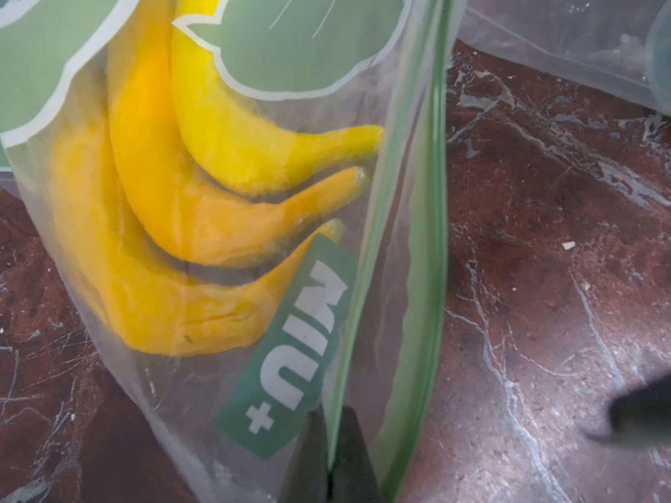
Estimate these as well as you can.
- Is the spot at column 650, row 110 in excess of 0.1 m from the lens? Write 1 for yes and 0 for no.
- 1
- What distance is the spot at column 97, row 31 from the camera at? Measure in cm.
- I'd say 13.0 cm.
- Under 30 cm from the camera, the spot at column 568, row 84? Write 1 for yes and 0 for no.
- 1
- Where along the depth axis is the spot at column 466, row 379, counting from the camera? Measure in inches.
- 6.0 in, roughly.
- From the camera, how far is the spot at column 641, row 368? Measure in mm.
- It's about 143 mm away.
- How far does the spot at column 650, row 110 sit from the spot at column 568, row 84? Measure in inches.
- About 1.4 in apart.
